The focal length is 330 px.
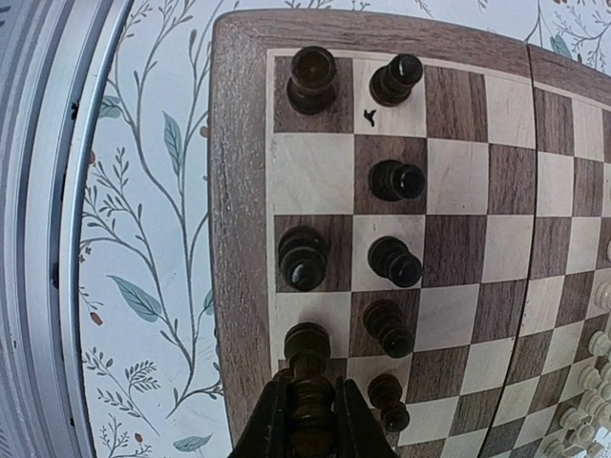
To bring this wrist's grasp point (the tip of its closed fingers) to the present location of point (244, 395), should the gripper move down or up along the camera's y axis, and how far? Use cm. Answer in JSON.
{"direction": "down", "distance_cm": 2.4}

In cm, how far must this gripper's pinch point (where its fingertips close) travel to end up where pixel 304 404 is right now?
1.8

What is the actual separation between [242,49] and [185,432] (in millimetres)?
206

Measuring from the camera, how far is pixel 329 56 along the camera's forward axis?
0.276ft

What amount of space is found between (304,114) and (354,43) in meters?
0.036

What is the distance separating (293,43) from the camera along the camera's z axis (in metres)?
0.112

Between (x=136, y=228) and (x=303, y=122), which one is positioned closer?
(x=303, y=122)

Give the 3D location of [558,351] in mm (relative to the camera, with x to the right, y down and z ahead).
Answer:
(145, 72, 139)

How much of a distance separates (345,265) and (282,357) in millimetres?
47

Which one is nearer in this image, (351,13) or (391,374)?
(351,13)

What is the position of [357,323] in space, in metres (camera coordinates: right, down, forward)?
(0.021, 0.040, 0.129)

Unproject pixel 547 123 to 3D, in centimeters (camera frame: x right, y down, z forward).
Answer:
(11.4, -4.9, 12.0)

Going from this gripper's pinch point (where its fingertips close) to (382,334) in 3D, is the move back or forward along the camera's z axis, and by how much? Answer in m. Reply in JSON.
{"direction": "forward", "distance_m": 0.024}

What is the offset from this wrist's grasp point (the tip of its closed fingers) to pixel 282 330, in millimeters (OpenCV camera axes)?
(-12, -10, 34)

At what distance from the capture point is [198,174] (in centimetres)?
14.1

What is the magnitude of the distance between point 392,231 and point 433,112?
0.167 feet

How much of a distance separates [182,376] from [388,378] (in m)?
0.107

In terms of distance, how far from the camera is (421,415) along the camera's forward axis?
13.8 centimetres

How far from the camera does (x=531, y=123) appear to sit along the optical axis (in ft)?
0.394

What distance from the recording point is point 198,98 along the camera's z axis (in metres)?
0.136

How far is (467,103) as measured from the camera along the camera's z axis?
11.8 cm

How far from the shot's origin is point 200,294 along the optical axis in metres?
0.149

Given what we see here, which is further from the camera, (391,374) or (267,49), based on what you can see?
(391,374)

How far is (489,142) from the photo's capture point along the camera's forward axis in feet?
0.395

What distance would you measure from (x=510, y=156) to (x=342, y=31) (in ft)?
0.292
